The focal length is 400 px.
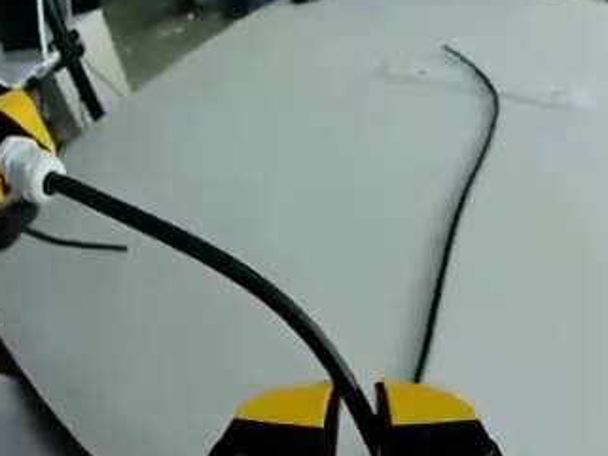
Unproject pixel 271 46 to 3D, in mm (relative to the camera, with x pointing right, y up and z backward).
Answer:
(-67, 344, -708)

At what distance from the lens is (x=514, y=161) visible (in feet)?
1.24

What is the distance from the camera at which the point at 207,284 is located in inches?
13.78

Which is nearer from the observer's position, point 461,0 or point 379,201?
point 379,201

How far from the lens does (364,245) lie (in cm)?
34.6

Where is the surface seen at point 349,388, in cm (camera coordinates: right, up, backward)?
(1.2, -4.7, -11.0)

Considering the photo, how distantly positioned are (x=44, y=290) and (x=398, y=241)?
0.38 meters

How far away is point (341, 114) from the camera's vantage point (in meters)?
0.49

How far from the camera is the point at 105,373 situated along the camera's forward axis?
30.1 centimetres

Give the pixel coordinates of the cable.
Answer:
[222, 260]

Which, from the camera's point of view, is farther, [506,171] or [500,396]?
[506,171]

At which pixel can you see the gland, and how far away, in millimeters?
(27, 173), 114 millimeters

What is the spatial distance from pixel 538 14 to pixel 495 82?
0.38 meters

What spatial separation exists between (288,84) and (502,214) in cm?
38.2

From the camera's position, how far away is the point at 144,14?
387.7cm

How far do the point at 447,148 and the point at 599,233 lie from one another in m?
0.19

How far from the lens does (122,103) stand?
673mm

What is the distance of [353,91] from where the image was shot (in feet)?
1.74

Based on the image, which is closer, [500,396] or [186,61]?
[500,396]
